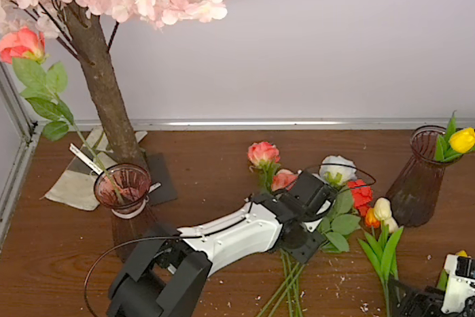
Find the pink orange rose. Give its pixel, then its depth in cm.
(42, 84), 78.7 cm
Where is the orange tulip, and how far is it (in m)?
(371, 217), 1.017 m
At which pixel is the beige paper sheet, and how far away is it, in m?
(71, 188), 1.128 m
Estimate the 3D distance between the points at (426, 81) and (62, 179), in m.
0.875
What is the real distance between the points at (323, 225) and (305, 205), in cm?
22.1
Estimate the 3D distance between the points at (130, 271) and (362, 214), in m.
0.592
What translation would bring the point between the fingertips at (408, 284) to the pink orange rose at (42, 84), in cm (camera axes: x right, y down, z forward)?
-60.9, -33.6, -7.1
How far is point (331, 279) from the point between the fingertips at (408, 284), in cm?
15.6
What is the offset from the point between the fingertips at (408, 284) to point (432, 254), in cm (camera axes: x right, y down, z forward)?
10.2, -2.6, 14.5
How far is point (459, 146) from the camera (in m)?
0.801
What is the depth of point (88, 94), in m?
0.896
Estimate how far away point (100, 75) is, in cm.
85.2
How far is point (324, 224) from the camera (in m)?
1.007
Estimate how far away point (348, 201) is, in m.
1.039
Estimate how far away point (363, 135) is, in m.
1.227
